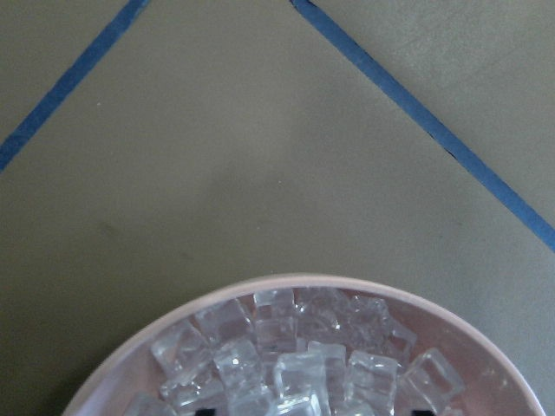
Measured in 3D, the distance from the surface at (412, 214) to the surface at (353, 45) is 0.106 meters.
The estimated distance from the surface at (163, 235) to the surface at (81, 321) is 0.071 meters.
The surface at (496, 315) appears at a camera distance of 0.250 meters.
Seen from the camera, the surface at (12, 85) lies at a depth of 0.226 meters.
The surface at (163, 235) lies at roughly 0.236 meters from the camera.
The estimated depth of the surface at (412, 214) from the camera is 0.243 meters.
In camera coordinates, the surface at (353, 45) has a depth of 0.234 meters.
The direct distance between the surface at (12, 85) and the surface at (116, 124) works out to 0.061 meters.
